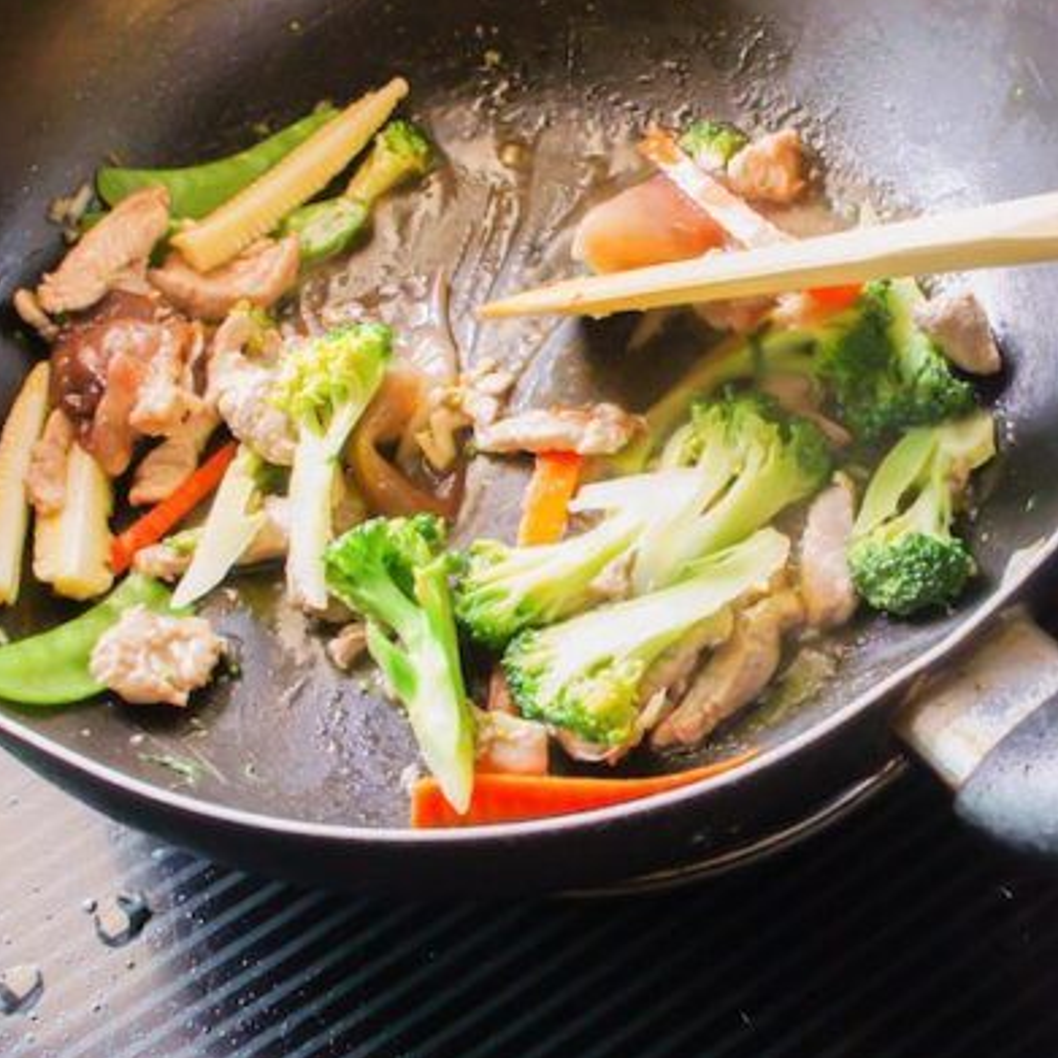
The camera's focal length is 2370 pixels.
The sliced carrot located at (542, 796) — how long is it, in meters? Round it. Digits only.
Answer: 0.06
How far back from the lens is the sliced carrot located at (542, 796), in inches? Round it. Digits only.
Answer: 17
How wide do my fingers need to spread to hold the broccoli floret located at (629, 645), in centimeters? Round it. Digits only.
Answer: 3
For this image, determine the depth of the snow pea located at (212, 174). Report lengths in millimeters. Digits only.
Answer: 527
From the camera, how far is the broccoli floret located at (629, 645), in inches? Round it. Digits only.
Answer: 18
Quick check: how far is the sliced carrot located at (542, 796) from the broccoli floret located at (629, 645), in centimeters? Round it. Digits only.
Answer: 4
